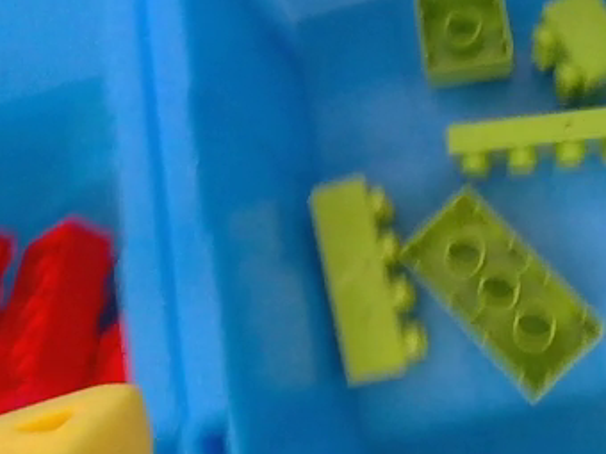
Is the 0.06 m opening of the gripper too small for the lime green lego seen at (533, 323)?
no
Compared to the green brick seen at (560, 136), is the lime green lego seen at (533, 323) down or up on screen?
down
